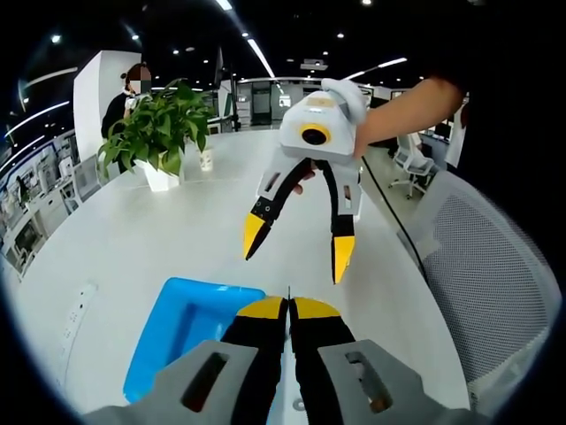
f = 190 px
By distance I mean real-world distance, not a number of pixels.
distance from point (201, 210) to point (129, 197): 0.36 m.
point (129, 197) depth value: 0.48 m.
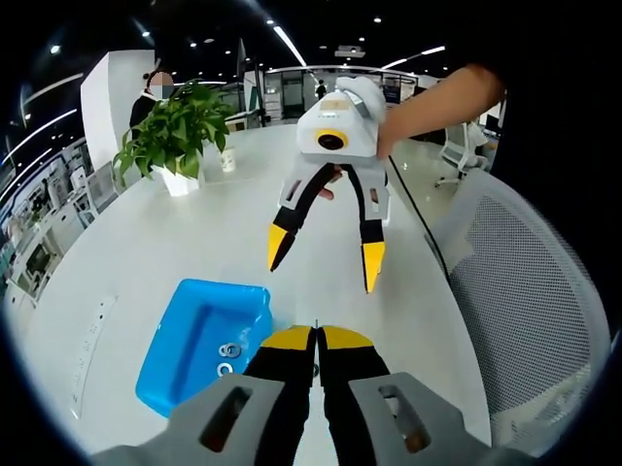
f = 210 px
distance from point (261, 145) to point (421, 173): 2.46 m.
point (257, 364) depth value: 0.06 m.
